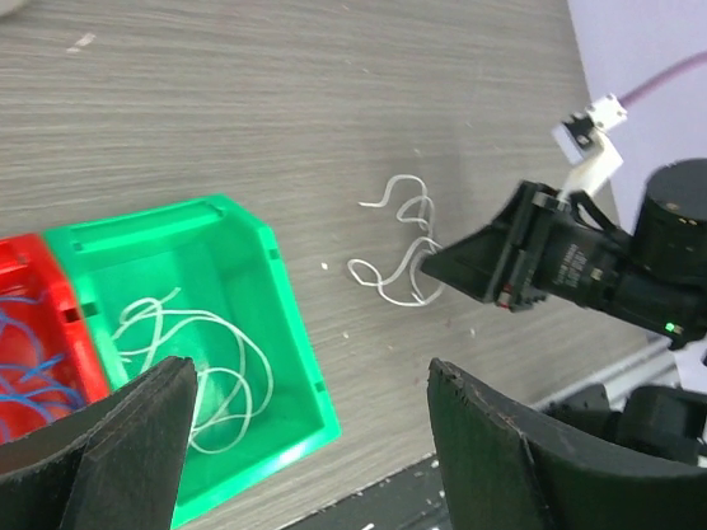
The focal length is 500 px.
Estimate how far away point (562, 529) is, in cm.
6.8
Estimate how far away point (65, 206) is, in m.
0.32
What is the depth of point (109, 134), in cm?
34.3
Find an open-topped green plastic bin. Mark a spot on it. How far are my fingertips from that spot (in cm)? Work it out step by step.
Where the fingertips would meet: at (310, 369), depth ≈ 14.9 cm
Open-topped green plastic bin: at (195, 261), depth ≈ 36.2 cm
Ahead = object depth − fingertip depth = 36.2 − 14.9 = 21.3 cm
Right of the fingertips ≈ -8.8 cm
Down from the fingertips ≈ -5.2 cm
Straight-line distance = √(ahead² + right² + down²) = √(21.3² + (-8.8)² + (-5.2)²) = 23.6 cm
